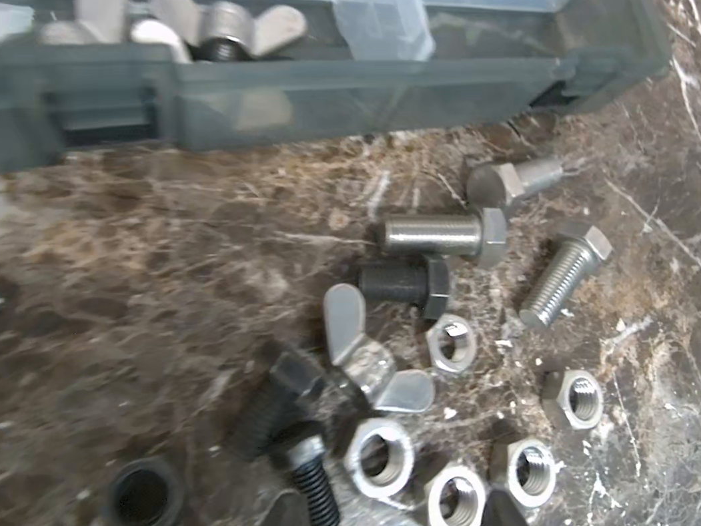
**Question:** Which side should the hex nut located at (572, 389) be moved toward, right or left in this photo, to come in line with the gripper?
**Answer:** Left

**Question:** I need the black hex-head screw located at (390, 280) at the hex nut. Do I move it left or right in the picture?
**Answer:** Right

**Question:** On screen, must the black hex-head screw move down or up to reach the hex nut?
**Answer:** Down

